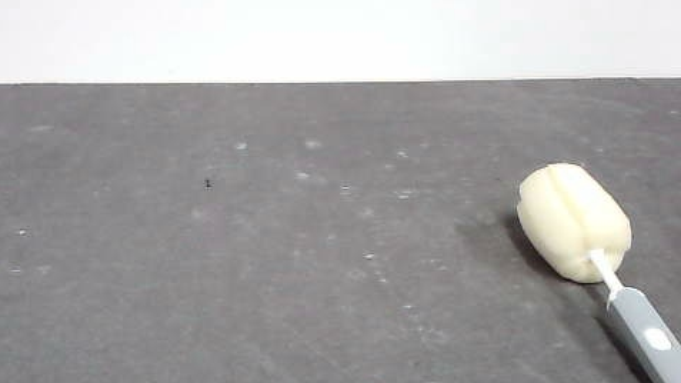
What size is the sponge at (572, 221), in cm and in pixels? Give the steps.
Real size ≈ 8.0 cm
Opposite edges: (531, 174), (614, 269)
Size in pixels = √((614 - 531)² + (269 - 174)²) = 126 px
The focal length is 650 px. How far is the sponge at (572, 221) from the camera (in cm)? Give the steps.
Distance = focal length · real size / size in pixels = 650 · 8.0 / 126 = 41.3 cm
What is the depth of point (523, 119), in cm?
64.5
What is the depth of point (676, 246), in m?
0.438
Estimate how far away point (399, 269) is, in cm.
40.4
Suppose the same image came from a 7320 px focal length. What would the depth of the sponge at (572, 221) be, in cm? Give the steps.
Distance = focal length · real size / size in pixels = 7320 · 8.0 / 126 = 464.8 cm
